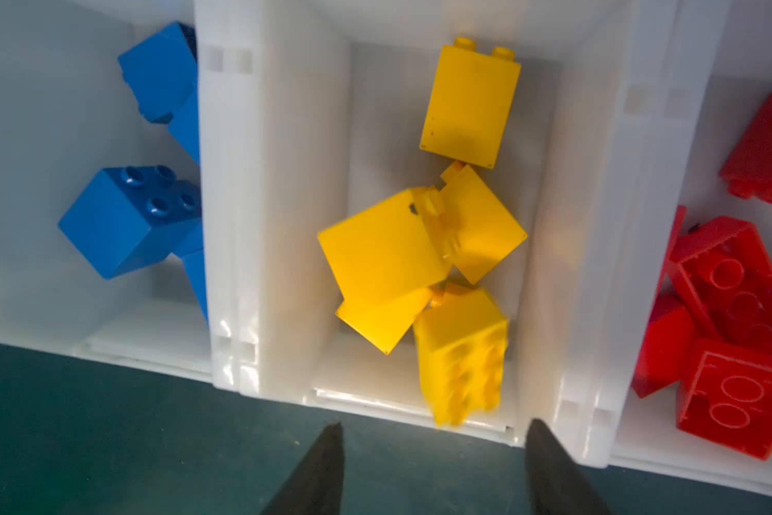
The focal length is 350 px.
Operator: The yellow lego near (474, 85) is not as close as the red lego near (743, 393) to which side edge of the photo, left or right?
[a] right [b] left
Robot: [a] right
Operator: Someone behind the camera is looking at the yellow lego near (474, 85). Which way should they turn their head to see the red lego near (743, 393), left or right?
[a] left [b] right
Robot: [b] right
